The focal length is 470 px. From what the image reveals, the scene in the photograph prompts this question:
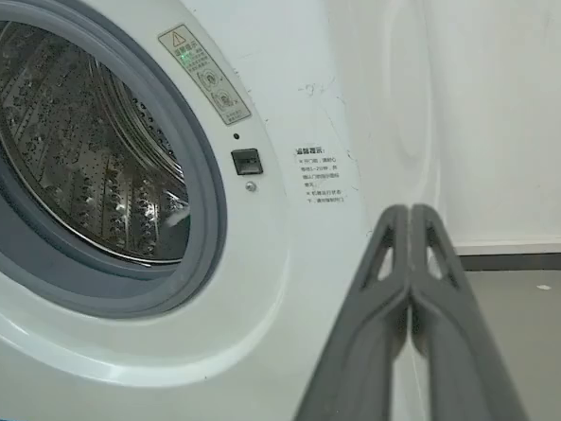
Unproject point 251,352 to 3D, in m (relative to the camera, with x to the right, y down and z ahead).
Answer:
(-0.027, 0.138, 0.480)

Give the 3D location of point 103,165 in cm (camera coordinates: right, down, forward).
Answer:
(-26.4, -7.1, 79.8)

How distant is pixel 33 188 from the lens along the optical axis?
662 mm

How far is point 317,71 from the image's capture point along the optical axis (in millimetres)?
318

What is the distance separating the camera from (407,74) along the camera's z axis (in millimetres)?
536

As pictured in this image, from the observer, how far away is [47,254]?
0.62 metres

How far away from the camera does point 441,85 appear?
78.0 centimetres

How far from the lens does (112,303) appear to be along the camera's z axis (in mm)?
560

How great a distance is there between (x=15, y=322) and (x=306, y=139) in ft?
1.57

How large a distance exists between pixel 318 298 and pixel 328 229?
7.4 centimetres

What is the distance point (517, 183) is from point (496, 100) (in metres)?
0.17

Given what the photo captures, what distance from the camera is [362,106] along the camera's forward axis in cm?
35.9

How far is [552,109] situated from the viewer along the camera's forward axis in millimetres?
717

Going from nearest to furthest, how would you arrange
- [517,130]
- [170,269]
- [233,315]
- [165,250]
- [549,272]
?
[233,315]
[170,269]
[165,250]
[517,130]
[549,272]

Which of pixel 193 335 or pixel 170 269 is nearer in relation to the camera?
pixel 193 335

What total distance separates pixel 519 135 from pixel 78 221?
697 millimetres

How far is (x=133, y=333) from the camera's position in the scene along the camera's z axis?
1.880ft

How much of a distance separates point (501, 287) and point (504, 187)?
0.20 metres

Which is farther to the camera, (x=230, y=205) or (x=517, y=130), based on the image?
(x=517, y=130)

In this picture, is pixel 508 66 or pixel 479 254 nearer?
pixel 508 66

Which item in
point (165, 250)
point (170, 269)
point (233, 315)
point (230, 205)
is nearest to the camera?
point (230, 205)

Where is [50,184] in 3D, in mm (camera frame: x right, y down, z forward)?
(-290, -36, 687)

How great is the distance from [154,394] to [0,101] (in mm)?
383
